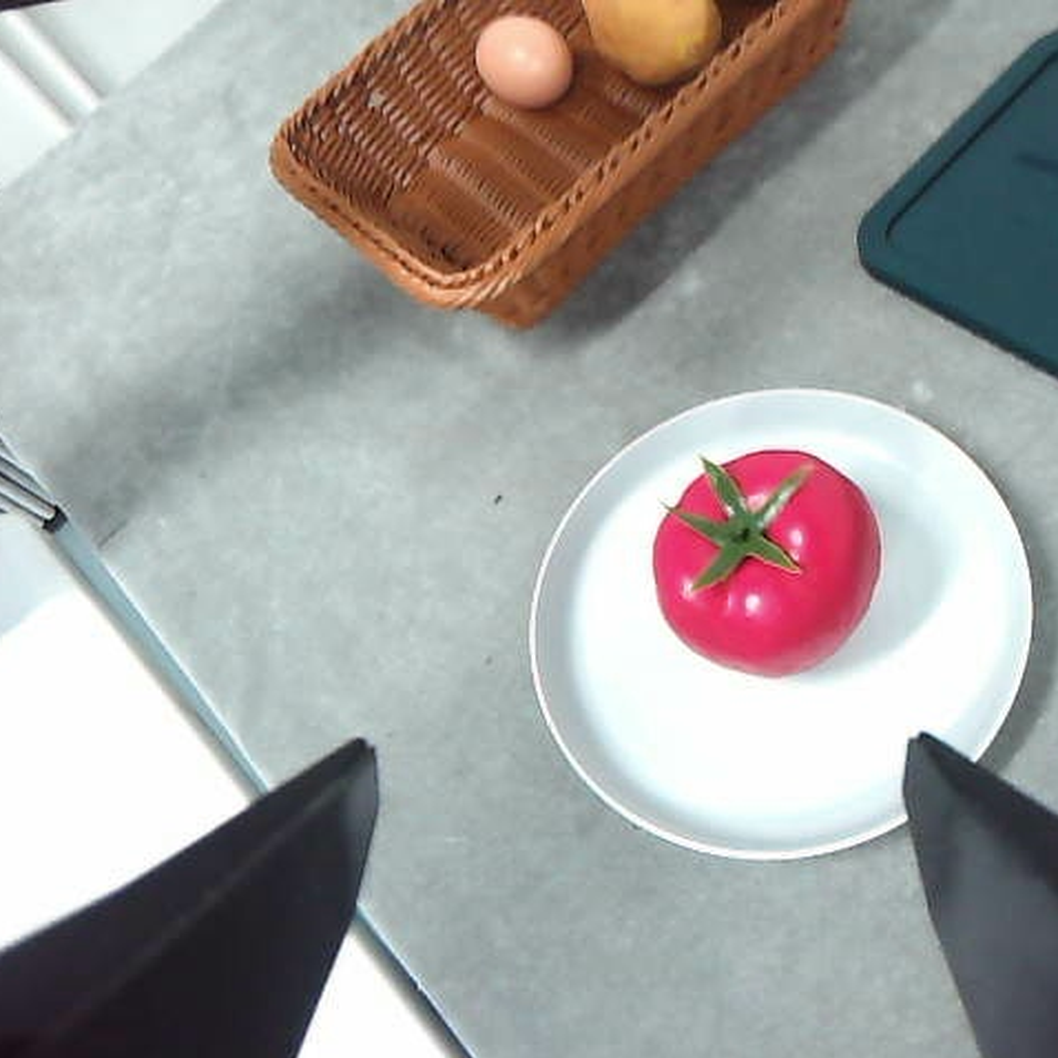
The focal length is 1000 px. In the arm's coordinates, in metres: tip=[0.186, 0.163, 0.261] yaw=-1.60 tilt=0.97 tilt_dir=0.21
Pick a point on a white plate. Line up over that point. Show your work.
White plate: pixel (727, 762)
Where the gripper would land: (876, 1005)
Offset right in the picture ~ -0.042 m
Offset up in the picture ~ 0.081 m
Picture right, in the arm's axes = (cos(yaw), sin(yaw)) = (cos(-1.60), sin(-1.60)) = (-0.029, -1.000)
Picture up, in the arm's axes = (-sin(yaw), cos(yaw)) = (1.000, -0.029)
Move = offset right * picture right + offset up * picture up = -0.042 * (-0.029, -1.000) + 0.081 * (1.000, -0.029) = (0.082, 0.040) m
New position = tip + move = (0.186, 0.163) + (0.082, 0.040) = (0.268, 0.203) m
Length of the move = sqrt(0.082**2 + 0.040**2) = 0.091 m
Lined up already (within 0.02 m)? 0.091 >= 0.02, so no
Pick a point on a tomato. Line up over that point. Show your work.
Tomato: pixel (766, 554)
Where the gripper would land: (876, 1005)
Offset right in the picture ~ -0.012 m
Offset up in the picture ~ 0.127 m
Picture right, in the arm's axes = (cos(yaw), sin(yaw)) = (cos(-1.60), sin(-1.60)) = (-0.029, -1.000)
Picture up, in the arm's axes = (-sin(yaw), cos(yaw)) = (1.000, -0.029)
Move = offset right * picture right + offset up * picture up = -0.012 * (-0.029, -1.000) + 0.127 * (1.000, -0.029) = (0.127, 0.008) m
New position = tip + move = (0.186, 0.163) + (0.127, 0.008) = (0.313, 0.171) m
Length of the move = sqrt(0.127**2 + 0.008**2) = 0.127 m
Lined up already (within 0.02 m)? 0.127 >= 0.02, so no
